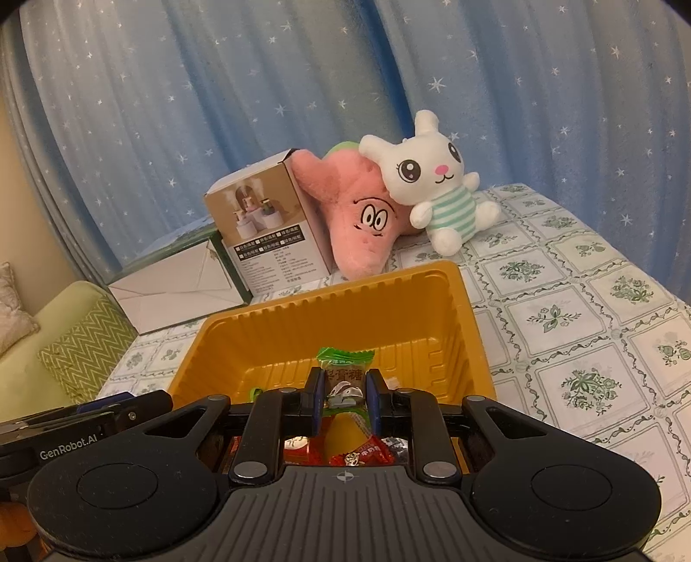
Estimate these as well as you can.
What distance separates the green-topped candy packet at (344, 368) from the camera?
From the viewpoint of this photo, the green-topped candy packet at (344, 368) is 144 millimetres away.
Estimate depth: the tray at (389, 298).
The z-distance from the camera to the tray at (389, 298) is 290 millimetres.
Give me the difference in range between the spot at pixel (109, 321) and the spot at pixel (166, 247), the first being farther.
The range offset of the spot at pixel (109, 321) beyond the spot at pixel (166, 247) is 514 millimetres.
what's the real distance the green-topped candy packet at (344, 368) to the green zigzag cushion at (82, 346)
Measured in 3D, the distance from the green-topped candy packet at (344, 368) to the green zigzag cushion at (82, 346) is 1234 millimetres.
